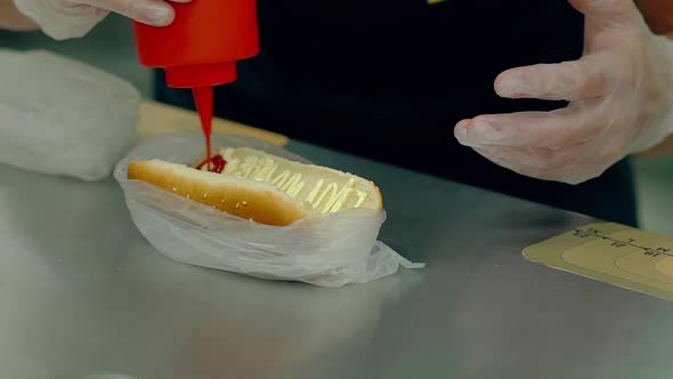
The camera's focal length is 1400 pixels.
what's the real distance the hot dog bun at column 262, row 186 to the bottle cap at column 201, row 74
a) 1 in
b) 3 in
b
Checking: how far is the surface at column 606, row 75 from my camera right now?
a) 34 in
b) 72 in
a
From where this photo was taken, how far away is the bottle cap?
a) 32 in
b) 16 in
a
What distance separates the hot dog bun from the camera?
a) 9 in
b) 17 in
c) 58 in
d) 31 in
d
How much distance separates the camera from the surface at column 357, row 301?
a) 30 in
b) 6 in
c) 14 in
a
Estimate how far from the lens the surface at column 317, row 178 is.
a) 33 in
b) 153 in
c) 71 in
d) 330 in
a
i need the depth for the surface at column 22, row 225
a) 55 in
b) 33 in
b
What's the straight distance from the surface at column 317, row 178 over to the surface at column 357, row 301?
a) 5 in
b) 4 in
c) 8 in
b
